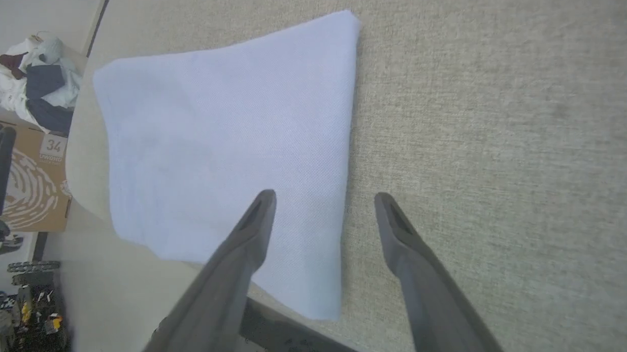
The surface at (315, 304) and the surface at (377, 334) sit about 0.036 meters from each other.
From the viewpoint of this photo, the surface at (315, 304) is 0.143 meters away.
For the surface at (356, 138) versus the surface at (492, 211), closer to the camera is the surface at (492, 211).
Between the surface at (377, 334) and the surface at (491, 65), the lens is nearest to the surface at (491, 65).
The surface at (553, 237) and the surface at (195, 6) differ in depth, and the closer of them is the surface at (553, 237).
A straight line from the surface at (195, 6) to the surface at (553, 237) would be 0.298 meters long.
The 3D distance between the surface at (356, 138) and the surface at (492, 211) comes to 0.070 meters.
